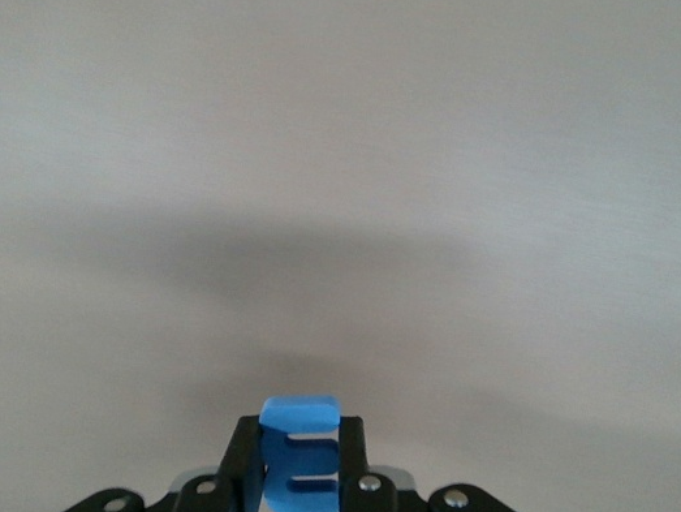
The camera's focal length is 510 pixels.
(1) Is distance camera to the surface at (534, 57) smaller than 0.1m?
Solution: no
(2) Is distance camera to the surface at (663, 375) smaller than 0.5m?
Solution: yes
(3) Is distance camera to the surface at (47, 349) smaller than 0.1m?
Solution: no
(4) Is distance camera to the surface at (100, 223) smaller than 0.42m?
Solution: yes
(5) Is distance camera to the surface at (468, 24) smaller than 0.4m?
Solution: yes
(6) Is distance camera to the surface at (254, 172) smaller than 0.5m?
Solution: yes
